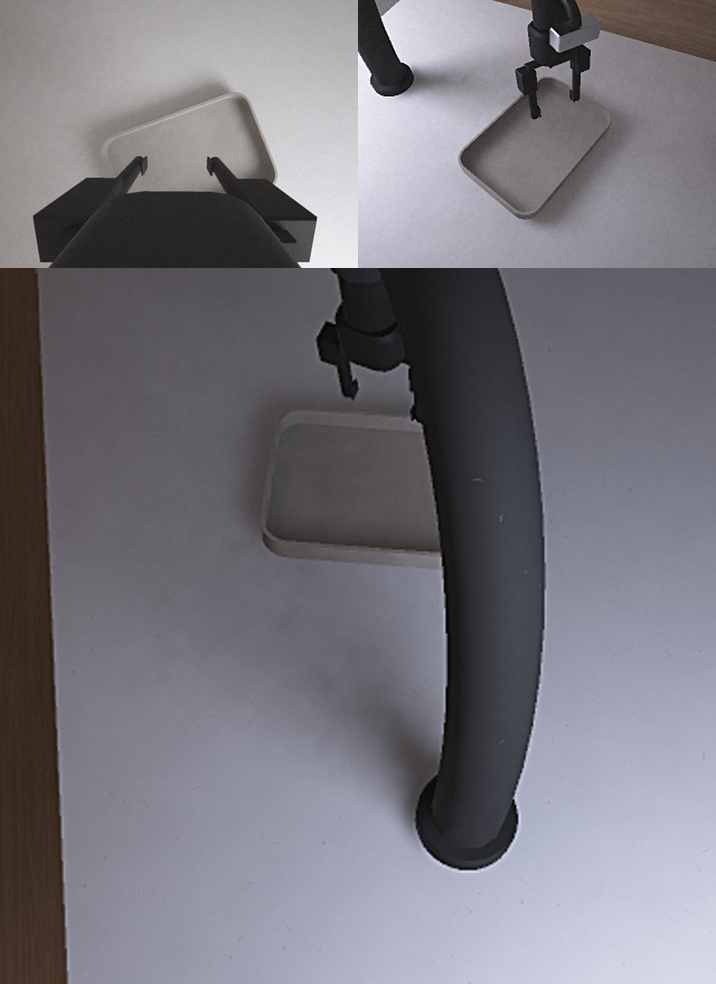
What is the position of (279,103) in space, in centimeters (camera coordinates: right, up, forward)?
(20.1, 6.1, 27.7)

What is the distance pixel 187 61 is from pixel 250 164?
0.767 feet

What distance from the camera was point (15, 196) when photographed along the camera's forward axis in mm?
243

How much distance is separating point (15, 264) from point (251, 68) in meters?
0.553

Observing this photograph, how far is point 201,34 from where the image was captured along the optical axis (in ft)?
0.905

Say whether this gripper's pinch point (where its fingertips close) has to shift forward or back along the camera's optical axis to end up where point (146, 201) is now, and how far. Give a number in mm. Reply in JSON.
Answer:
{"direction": "back", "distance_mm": 111}

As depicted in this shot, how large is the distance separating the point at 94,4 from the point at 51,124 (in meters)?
0.243

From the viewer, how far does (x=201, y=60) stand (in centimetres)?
27.3

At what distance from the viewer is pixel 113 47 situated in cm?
26.6

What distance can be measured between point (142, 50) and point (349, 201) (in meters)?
0.501

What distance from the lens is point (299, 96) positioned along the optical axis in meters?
0.279

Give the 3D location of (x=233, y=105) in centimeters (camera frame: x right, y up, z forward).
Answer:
(10.5, 5.6, 26.8)

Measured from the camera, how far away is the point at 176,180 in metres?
0.255

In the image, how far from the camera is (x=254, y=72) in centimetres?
27.7

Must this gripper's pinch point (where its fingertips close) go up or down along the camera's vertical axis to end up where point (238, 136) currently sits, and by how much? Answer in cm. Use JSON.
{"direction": "up", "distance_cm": 2.5}

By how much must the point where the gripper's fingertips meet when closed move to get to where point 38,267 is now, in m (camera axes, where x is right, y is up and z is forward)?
(-0.239, -0.200, 0.090)

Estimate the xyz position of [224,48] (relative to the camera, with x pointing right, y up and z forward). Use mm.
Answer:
(91, 171, 277)

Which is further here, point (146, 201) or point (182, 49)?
point (182, 49)

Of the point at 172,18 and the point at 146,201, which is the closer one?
the point at 146,201

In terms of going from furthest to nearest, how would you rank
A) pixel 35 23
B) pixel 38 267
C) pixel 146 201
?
pixel 35 23
pixel 38 267
pixel 146 201

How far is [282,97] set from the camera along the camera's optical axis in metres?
0.278

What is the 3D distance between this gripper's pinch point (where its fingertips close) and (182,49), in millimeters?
233

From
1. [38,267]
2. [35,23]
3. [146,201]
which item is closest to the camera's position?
[146,201]

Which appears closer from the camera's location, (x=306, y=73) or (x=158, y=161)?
(x=158, y=161)

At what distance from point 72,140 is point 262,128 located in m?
0.359

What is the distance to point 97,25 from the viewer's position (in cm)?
26.6

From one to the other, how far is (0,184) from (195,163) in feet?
1.131
